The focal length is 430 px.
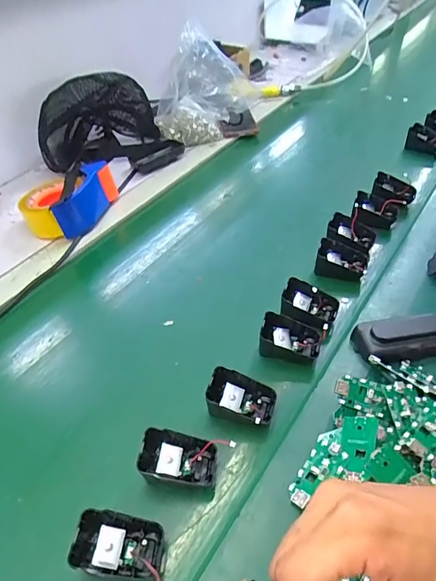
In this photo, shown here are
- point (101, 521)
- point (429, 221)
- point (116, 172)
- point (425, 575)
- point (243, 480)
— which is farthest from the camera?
point (116, 172)

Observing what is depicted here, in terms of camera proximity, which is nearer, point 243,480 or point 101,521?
point 101,521

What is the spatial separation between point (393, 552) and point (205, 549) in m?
0.216

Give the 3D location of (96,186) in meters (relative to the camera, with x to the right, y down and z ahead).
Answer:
(-0.195, -0.166, 0.692)

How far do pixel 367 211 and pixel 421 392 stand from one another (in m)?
0.329

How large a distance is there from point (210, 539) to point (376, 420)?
7.30 inches

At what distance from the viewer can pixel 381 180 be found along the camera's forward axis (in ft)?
2.339

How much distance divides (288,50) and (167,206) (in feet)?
2.577

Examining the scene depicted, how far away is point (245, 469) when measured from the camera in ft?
1.348

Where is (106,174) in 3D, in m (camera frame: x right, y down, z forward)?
(-0.182, -0.190, 0.705)

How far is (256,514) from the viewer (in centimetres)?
37.0

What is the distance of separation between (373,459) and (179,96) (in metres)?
0.769

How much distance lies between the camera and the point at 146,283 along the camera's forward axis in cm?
61.1

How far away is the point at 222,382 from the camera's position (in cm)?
44.1

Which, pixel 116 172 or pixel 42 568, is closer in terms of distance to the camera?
pixel 42 568

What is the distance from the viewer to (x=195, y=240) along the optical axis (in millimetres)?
668

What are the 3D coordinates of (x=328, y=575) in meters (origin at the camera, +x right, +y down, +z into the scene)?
(0.050, 0.128, 0.194)

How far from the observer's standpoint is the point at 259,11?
1269 mm

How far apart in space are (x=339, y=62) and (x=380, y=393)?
1029mm

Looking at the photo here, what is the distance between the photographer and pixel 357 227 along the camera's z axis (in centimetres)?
63.4

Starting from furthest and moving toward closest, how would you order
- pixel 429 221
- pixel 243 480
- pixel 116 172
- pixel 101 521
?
1. pixel 116 172
2. pixel 429 221
3. pixel 243 480
4. pixel 101 521

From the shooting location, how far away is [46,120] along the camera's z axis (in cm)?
77.7

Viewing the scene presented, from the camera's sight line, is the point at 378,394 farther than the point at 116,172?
No
